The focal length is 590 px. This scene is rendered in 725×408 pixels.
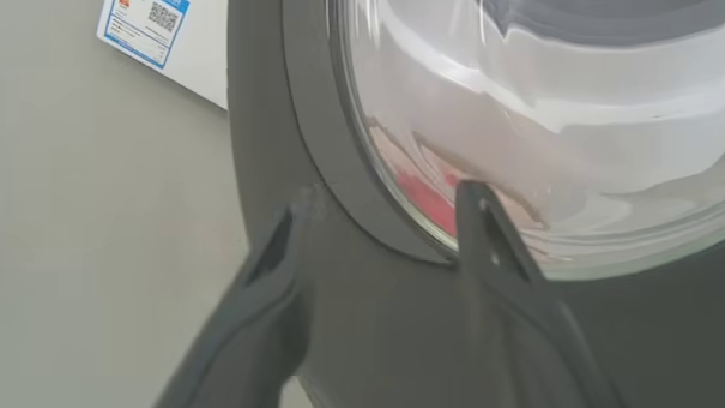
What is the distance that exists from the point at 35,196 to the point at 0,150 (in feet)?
0.193

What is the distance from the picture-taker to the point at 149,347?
0.577 meters

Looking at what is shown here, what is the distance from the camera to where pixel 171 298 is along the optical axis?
0.609 meters

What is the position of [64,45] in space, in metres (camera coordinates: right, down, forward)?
(-0.340, -0.182, 0.666)

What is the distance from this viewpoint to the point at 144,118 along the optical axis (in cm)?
67.9

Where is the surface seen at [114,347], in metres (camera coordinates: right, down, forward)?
(-0.227, 0.131, 0.563)

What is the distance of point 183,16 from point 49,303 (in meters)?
0.309

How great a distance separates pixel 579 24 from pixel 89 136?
0.510 m

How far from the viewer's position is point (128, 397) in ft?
1.806

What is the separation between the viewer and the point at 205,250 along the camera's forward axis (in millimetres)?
647

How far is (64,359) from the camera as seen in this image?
0.538 m

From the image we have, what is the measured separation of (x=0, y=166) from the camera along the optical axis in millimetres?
582

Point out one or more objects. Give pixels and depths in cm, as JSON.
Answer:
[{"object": "small blue label", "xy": [145, 13], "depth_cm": 62.8}]

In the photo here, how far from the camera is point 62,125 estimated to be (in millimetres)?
628
